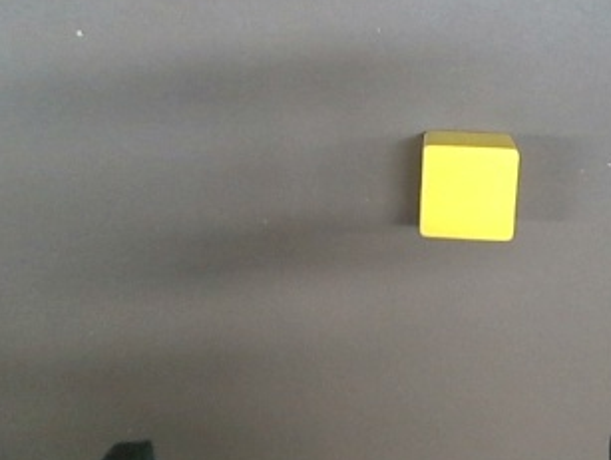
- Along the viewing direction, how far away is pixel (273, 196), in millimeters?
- About 467mm
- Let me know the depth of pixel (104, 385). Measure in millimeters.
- About 521mm
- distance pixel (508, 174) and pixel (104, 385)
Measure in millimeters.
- About 291mm
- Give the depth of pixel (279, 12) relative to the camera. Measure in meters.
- About 0.436m
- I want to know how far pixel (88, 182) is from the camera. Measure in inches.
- About 19.0in
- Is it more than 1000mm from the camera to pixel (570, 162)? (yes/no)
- No
